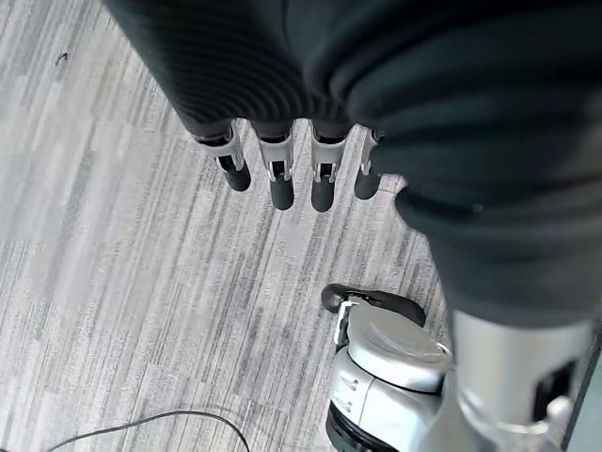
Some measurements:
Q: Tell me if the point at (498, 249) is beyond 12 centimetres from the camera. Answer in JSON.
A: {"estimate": false}
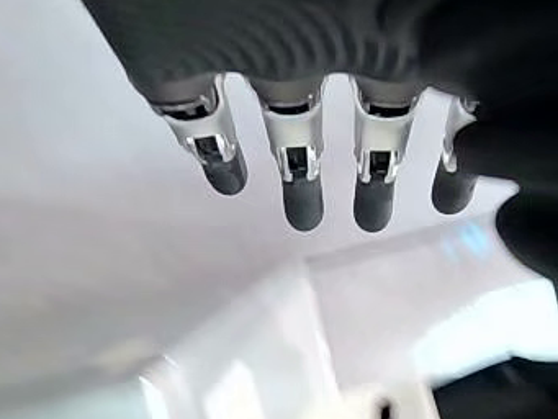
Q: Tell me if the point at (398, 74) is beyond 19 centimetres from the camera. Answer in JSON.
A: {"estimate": false}
